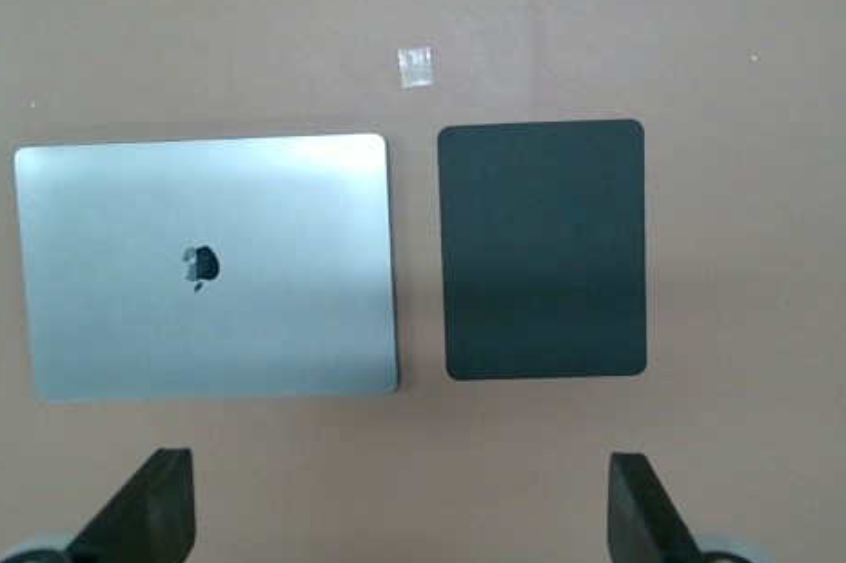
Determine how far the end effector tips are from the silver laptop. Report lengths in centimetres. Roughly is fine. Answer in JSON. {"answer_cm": 45}
